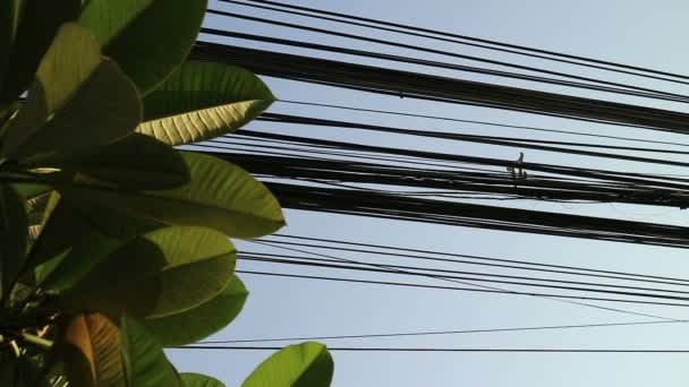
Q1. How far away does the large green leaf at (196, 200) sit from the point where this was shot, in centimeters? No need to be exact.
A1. 143 cm

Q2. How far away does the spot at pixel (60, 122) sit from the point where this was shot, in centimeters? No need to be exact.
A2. 126 cm

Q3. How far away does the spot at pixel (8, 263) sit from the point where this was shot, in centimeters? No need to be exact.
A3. 142 cm

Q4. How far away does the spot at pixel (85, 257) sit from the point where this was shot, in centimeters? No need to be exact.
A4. 148 cm

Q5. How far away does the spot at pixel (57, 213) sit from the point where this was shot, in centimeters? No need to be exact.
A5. 144 cm

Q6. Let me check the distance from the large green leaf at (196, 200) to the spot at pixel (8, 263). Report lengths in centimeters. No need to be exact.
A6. 20 cm

